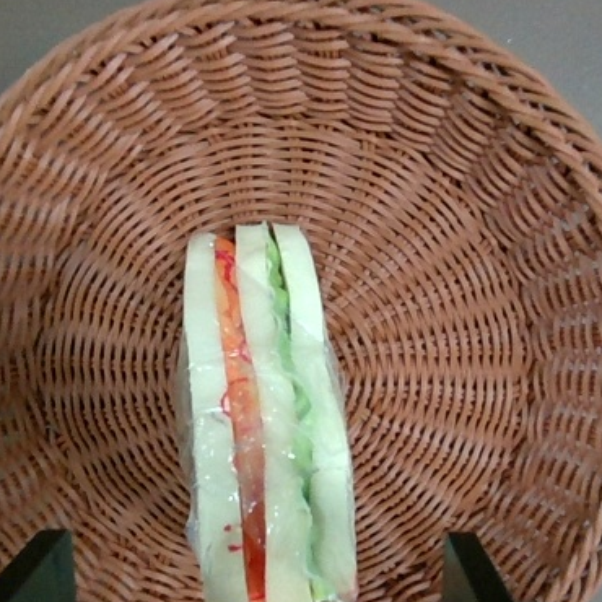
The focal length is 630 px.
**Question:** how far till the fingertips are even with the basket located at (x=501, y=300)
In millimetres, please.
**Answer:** approx. 118 millimetres

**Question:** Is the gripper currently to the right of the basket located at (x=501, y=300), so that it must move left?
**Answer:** no

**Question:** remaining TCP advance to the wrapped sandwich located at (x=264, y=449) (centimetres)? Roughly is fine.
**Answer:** approx. 3 centimetres

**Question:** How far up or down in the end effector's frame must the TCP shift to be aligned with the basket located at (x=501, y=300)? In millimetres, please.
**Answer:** up by 52 millimetres

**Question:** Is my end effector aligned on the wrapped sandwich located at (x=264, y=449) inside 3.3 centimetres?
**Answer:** yes

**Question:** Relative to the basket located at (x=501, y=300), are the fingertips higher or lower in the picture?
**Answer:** lower

